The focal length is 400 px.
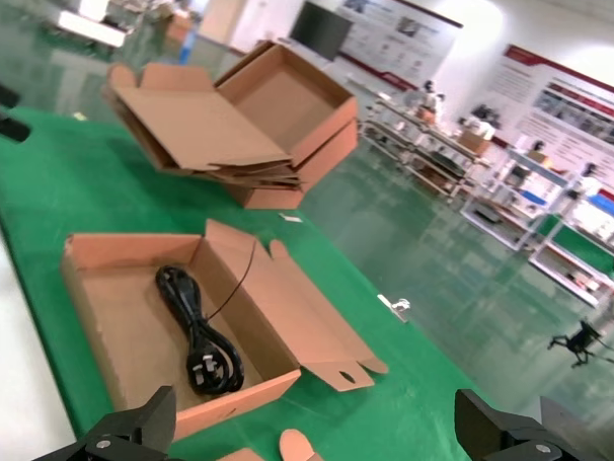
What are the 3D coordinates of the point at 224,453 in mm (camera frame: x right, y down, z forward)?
(-81, 219, 383)

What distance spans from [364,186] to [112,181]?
4.372 meters

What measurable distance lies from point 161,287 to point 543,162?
6555 millimetres

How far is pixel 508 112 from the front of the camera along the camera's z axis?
6.132 meters

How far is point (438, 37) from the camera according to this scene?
6.631 m

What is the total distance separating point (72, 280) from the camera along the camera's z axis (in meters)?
0.429

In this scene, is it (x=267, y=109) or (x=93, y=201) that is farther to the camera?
(x=267, y=109)

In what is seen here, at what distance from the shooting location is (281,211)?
93.9 cm

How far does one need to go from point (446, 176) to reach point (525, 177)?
3.635 feet

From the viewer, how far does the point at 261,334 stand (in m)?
0.497

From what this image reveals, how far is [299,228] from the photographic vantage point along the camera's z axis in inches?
35.91

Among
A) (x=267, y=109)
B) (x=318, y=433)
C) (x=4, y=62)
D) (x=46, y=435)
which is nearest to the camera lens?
(x=46, y=435)

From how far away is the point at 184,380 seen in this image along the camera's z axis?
431 millimetres

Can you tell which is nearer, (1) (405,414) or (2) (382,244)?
(1) (405,414)

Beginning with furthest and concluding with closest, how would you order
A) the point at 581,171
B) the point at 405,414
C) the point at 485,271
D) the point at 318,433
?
the point at 581,171 → the point at 485,271 → the point at 405,414 → the point at 318,433

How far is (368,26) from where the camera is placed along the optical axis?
7.275m

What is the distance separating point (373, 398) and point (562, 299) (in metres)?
5.201

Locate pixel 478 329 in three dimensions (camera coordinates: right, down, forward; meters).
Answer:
(1.267, 0.733, 2.917)

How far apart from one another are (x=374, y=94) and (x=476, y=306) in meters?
4.807

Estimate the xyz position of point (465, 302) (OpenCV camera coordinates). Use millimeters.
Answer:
(1291, 586, 3228)

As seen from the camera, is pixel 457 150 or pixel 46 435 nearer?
pixel 46 435

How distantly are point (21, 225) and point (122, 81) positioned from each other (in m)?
0.332

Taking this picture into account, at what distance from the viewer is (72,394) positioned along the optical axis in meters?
0.360
